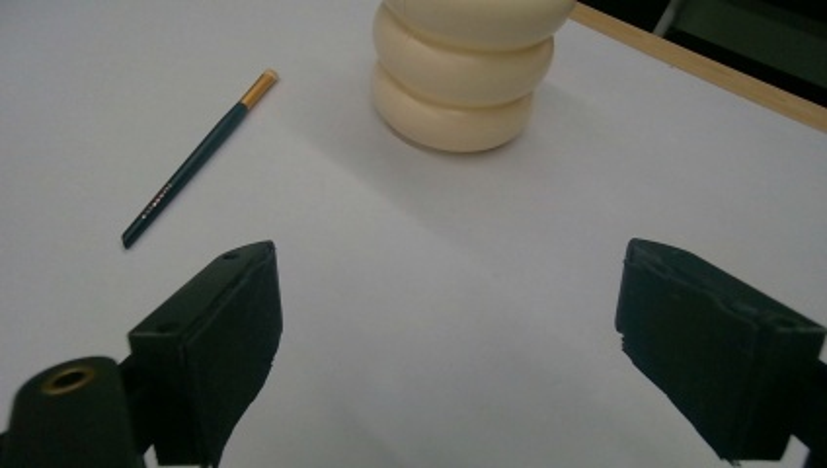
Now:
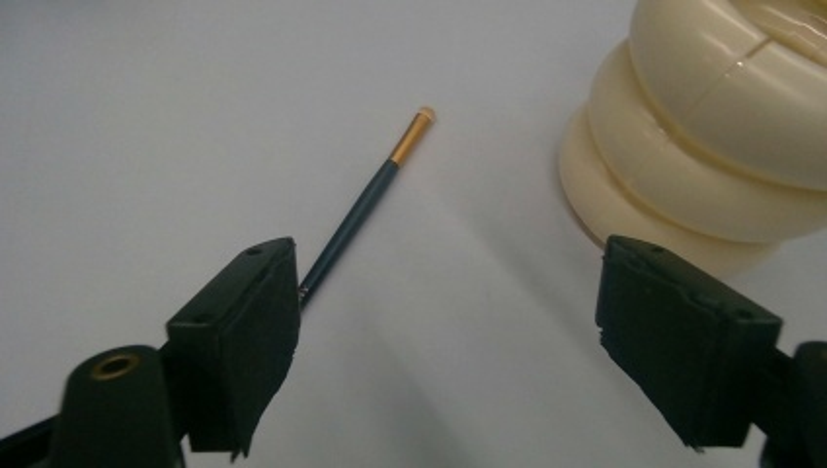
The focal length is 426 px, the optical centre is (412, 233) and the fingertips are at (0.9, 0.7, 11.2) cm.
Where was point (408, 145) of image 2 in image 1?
[255, 93]
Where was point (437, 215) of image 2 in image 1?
[281, 137]
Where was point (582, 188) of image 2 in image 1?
[383, 99]
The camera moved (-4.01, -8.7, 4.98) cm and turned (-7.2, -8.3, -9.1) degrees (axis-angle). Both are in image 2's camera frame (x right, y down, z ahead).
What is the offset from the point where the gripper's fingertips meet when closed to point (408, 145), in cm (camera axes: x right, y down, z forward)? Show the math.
Same point in image 1: (255, 93)
Lens distortion: small
Corrected for the turn = (255, 93) rotated by (7.2, 8.3, 9.1) degrees = (344, 19)
Parallax in y = 19 − 145 = -126 px
Pixels from centre = 19 − 233 = -214 px
Depth = (focal length × move down − pixels from centre × move ahead) ÷ parallax = (426 × (-8.7) − (-214) × 4.98) ÷ (-126) = (-3706.2 − (-1065.72)) ÷ (-126) = -2640.48 ÷ (-126) = 21.0 cm
Right of the camera = (x − centre x) × depth ÷ focal length = (408 − 412) × 21.0 ÷ 426 = -0.2 cm
Down from the camera = (y − centre y) × depth ÷ focal length = (145 − 233) × 21.0 ÷ 426 = -4.3 cm
From the fingertips = (right, down, depth) − fingertips = (-0.2, -4.3, 21.0) − (0.9, 0.7, 11.2) = (-1.1, -5.0, 9.8) cm
If I closed now, would that point be between the fingertips? no
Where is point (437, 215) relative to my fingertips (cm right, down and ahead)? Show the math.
Same point in image 1: (281, 137)
Lens distortion: small
Corrected for the turn = (281, 137) rotated by (7.2, 8.3, 9.1) degrees = (363, 68)
Parallax in y = 68 − 215 = -147 px
Pixels from centre = 68 − 233 = -165 px
Depth = (focal length × move down − pixels from centre × move ahead) ÷ parallax = (426 × (-8.7) − (-165) × 4.98) ÷ (-147) = (-3706.2 − (-821.7)) ÷ (-147) = -2884.5 ÷ (-147) = 19.6 cm
Right of the camera = (x − centre x) × depth ÷ focal length = (437 − 412) × 19.6 ÷ 426 = 1.2 cm
Down from the camera = (y − centre y) × depth ÷ focal length = (215 − 233) × 19.6 ÷ 426 = -0.8 cm
From the fingertips = (right, down, depth) − fingertips = (1.2, -0.8, 19.6) − (0.9, 0.7, 11.2) = (0.3, -1.5, 8.4) cm
If I closed now, would that point be between the fingertips? no
